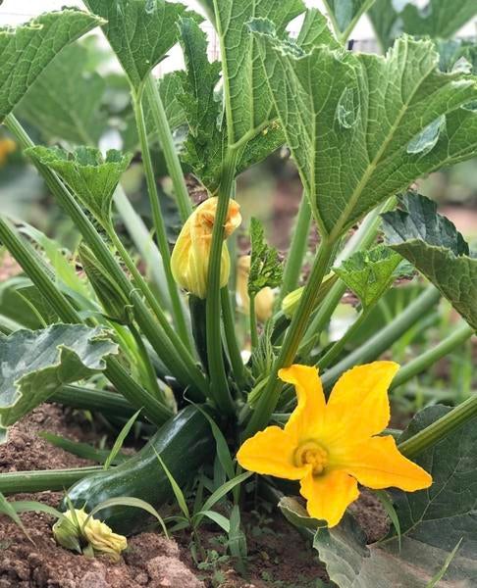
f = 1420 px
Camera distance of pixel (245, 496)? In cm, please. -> Depth: 130.3 centimeters.
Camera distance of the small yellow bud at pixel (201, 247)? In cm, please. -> Depth: 119.9 centimeters.
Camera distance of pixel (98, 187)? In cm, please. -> Depth: 116.1 centimeters.
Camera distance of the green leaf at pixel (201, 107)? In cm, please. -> Depth: 116.6 centimeters.
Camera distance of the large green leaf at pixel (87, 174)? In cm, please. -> Depth: 114.2 centimeters.
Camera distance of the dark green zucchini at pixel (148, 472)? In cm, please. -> Depth: 120.8 centimeters.
